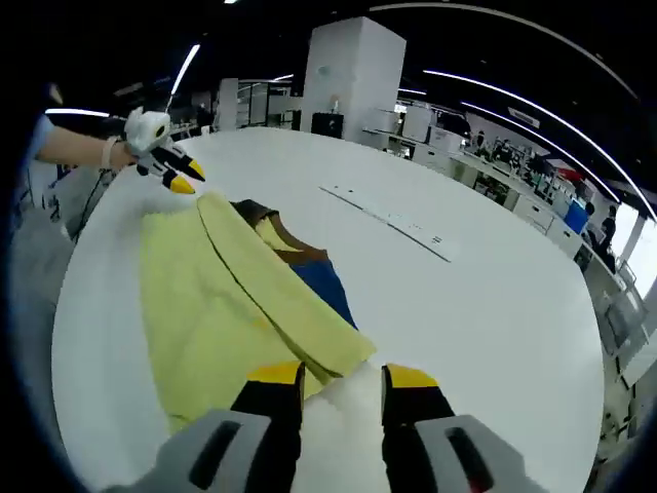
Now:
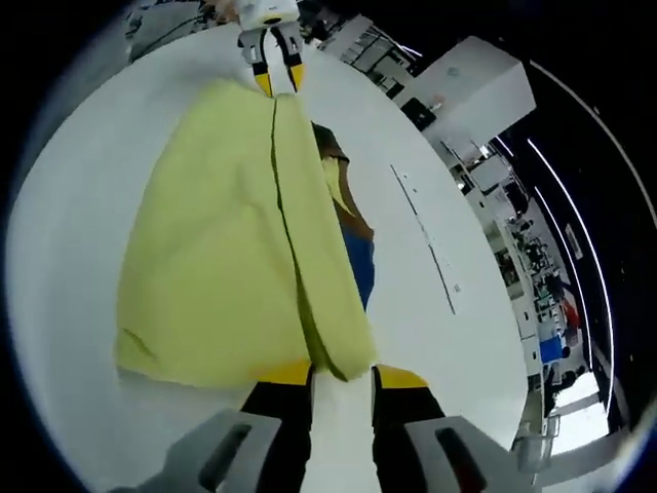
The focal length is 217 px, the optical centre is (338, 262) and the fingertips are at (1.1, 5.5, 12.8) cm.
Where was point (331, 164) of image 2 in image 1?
[263, 225]
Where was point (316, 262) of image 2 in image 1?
[284, 304]
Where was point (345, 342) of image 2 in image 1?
[335, 351]
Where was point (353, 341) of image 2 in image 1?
[342, 347]
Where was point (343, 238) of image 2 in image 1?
[297, 275]
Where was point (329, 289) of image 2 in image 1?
[303, 317]
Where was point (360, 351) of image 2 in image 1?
[352, 351]
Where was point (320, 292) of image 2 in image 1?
[298, 323]
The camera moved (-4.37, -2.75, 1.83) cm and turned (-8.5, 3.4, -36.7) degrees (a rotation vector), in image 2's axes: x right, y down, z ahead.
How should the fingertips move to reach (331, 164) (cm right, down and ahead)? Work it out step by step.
Same point in image 1: (263, 225)
Lens distortion: small
Corrected for the turn = (263, 225) rotated by (8.5, -3.4, 36.7) degrees = (295, 147)
Disparity in x = 295 - 331 = -36 px
Pixels from centre = 295 - 338 = -43 px
Depth = (focal length × move right - pixels from centre × move ahead) / disparity = (217 × (-4.37) - (-43) × 1.83) / (-36) = (-948.29 - (-78.69)) / (-36) = -869.6 / (-36) = 24.2 cm
Right of the camera ≈ -0.9 cm
Down from the camera ≈ -11.6 cm
From the fingertips = (right, down, depth) - fingertips = (-0.9, -11.6, 24.2) - (1.1, 5.5, 12.8) = (-2.0, -17.1, 11.4) cm
Between the fingers? no
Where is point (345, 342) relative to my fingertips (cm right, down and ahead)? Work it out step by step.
Same point in image 1: (335, 351)
Lens distortion: small
Corrected for the turn = (335, 351) rotated by (8.5, -3.4, 36.7) degrees = (282, 296)
Disparity in x = 282 - 345 = -63 px
Pixels from centre = 282 - 338 = -56 px
Depth = (focal length × move right - pixels from centre × move ahead) / disparity = (217 × (-4.37) - (-56) × 1.83) / (-63) = (-948.29 - (-102.48)) / (-63) = -845.81 / (-63) = 13.4 cm
Right of the camera ≈ 0.4 cm
Down from the camera ≈ 5.2 cm
From the fingertips = (right, down, depth) - fingertips = (0.4, 5.2, 13.4) - (1.1, 5.5, 12.8) = (-0.7, -0.3, 0.6) cm
Between the fingers? maybe
